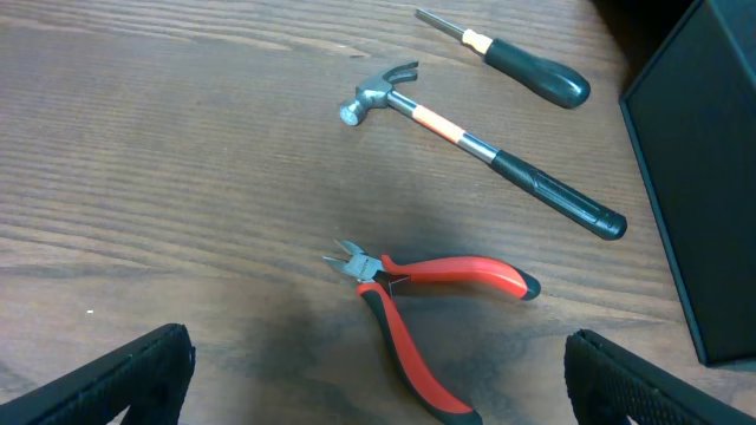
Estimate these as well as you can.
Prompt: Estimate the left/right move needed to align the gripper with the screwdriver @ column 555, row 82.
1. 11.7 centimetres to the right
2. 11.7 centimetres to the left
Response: 1

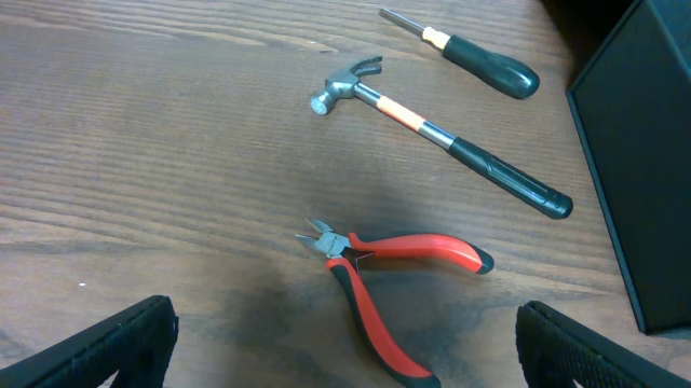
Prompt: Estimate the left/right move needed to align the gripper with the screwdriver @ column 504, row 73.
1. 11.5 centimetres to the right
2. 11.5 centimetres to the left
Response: 1

